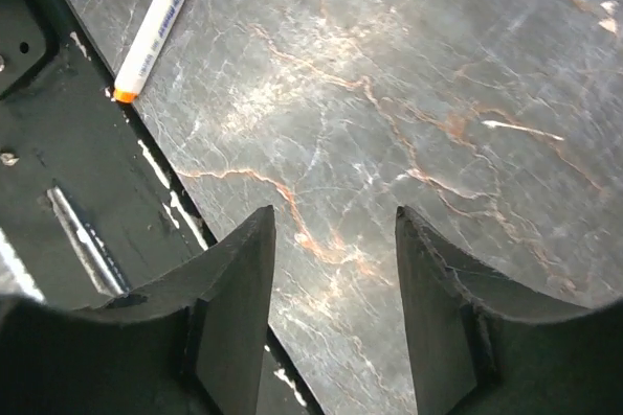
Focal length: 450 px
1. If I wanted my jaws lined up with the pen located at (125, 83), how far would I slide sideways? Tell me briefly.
It's 111 millimeters left.
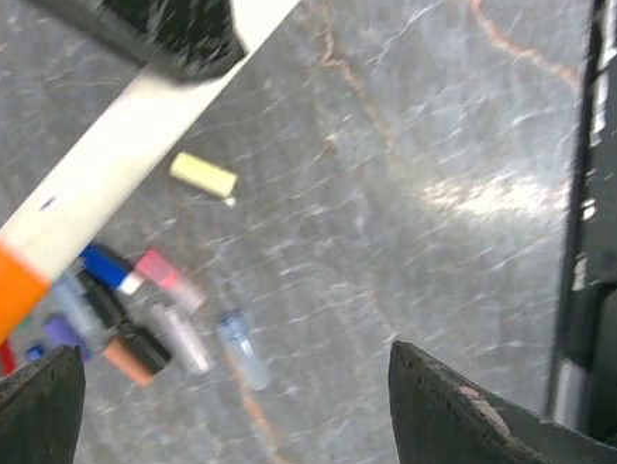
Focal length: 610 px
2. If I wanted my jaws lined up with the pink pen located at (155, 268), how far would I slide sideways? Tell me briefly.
It's 41 millimeters left.
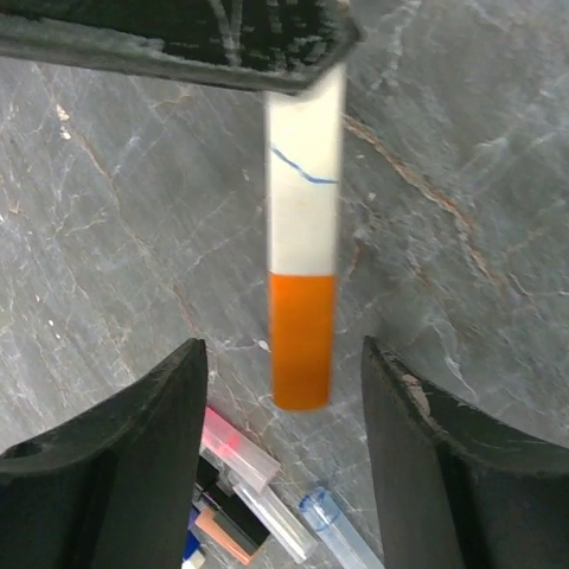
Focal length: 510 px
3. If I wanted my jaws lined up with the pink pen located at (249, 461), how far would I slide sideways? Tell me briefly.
It's 14 millimeters left.
